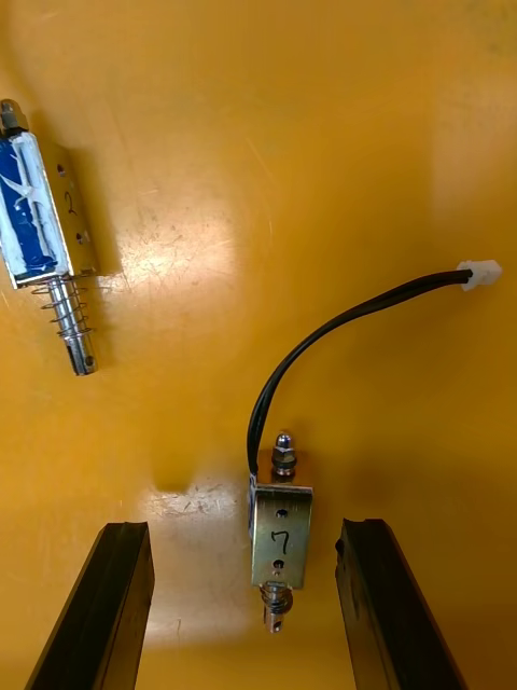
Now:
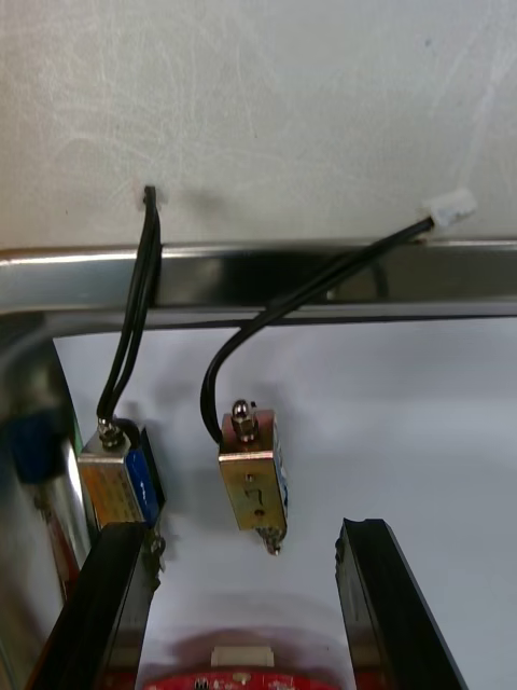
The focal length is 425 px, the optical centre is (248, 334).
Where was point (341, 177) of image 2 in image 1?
out of view
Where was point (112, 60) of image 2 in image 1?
out of view
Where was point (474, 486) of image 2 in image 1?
out of view
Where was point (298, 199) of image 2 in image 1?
out of view
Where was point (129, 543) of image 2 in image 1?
on the gripper
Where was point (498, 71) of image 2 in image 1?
out of view
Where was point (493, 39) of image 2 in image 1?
out of view
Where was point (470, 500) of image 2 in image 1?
out of view
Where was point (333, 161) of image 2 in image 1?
out of view
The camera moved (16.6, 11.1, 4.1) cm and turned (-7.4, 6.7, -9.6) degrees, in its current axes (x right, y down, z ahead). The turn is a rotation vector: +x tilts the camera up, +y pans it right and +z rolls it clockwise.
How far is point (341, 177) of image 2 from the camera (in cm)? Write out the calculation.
Match in image 1: out of view, so can't triangulate
Depth ≈ 9.9 cm
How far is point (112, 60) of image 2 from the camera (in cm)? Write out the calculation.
Match in image 1: out of view, so can't triangulate
Depth ≈ 9.0 cm
